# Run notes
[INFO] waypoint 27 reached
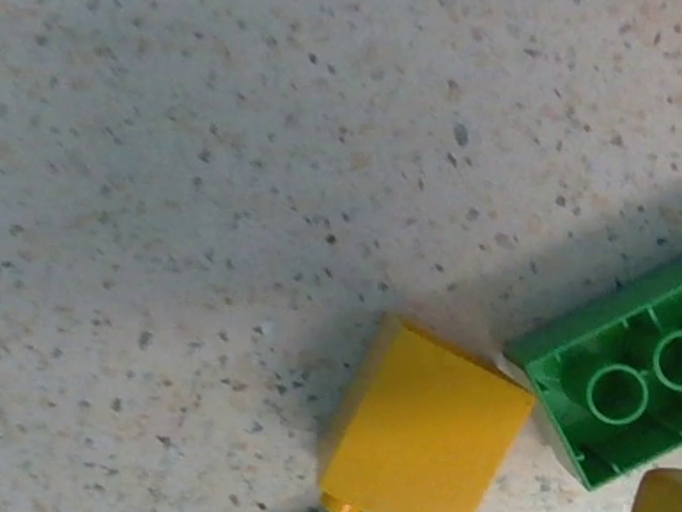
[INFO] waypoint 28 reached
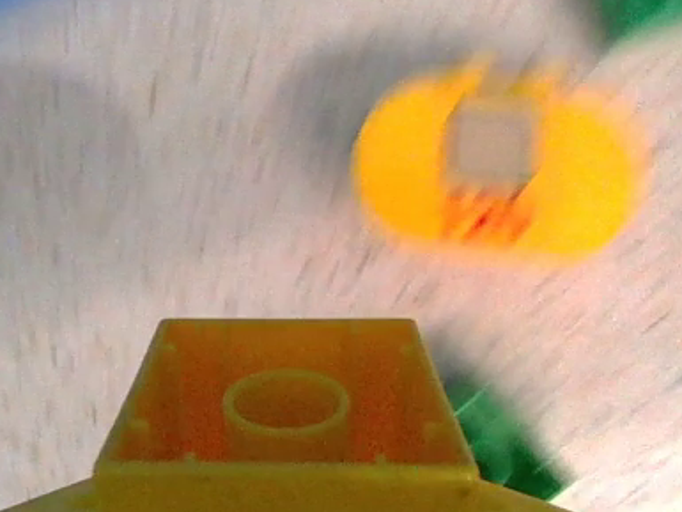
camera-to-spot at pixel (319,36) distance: 186mm
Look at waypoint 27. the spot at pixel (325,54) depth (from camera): 173mm
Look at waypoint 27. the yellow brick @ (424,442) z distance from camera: 146mm
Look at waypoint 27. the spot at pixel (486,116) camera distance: 175mm
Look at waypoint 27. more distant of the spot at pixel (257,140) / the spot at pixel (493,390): the spot at pixel (257,140)
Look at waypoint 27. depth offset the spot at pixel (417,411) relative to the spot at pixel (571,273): -31mm
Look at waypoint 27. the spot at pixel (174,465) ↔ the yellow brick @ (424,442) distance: 68mm
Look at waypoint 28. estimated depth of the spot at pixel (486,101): 156mm
